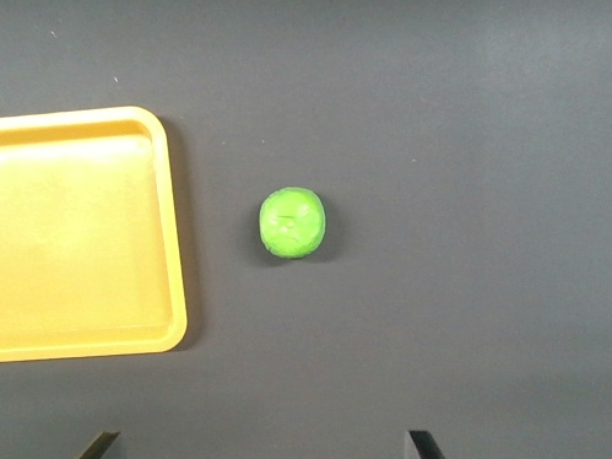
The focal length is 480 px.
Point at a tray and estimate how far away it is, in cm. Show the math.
Pixel: (34, 241)
Endpoints: (22, 117), (43, 358)
Apparent size = √((43 − 22)² + (358 − 117)²) = 242 px
True size ≈ 26.6 cm
Depth = focal length × true size / apparent size = 480 × 26.6 / 242 = 52.8 cm
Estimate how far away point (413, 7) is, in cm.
49.4
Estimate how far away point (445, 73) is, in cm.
50.3
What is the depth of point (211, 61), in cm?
50.9
